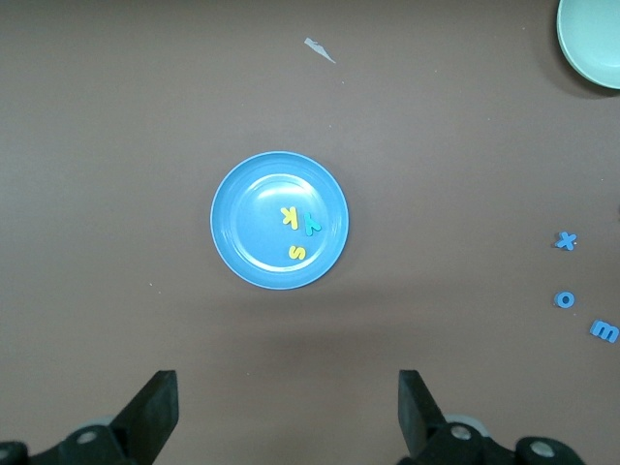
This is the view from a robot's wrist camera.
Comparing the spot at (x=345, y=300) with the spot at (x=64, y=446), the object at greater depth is the spot at (x=345, y=300).
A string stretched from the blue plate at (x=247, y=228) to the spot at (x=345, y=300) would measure 18.1 cm.
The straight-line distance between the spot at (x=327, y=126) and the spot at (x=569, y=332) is 47.6 cm.
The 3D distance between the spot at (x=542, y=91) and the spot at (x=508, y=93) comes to 5.0 cm.
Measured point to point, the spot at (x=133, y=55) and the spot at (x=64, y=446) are 58.6 cm apart.
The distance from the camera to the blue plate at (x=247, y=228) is 55.2 cm.
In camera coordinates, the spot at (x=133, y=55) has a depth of 54.8 cm.
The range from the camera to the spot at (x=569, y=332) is 56.1 cm.
